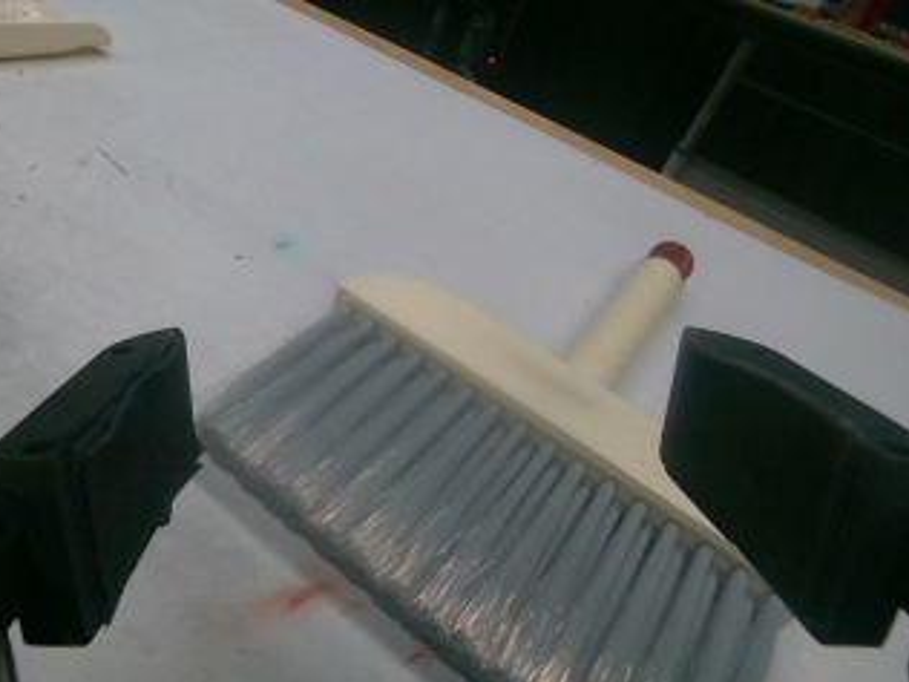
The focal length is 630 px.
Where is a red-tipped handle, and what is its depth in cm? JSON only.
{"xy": [634, 309], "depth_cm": 25.9}
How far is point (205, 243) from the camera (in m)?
0.244
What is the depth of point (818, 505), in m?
0.071
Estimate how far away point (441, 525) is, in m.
0.159
